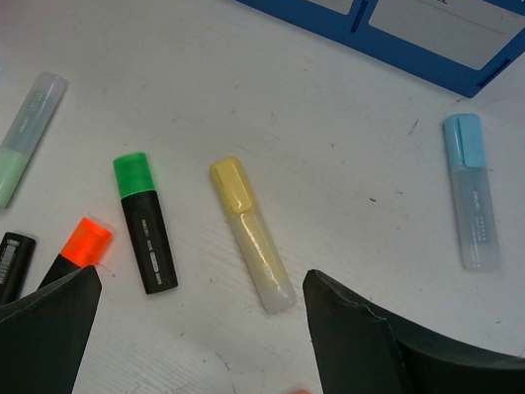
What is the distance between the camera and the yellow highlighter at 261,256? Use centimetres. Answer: 27.2 cm
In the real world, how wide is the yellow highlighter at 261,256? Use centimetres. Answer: 2.3 cm
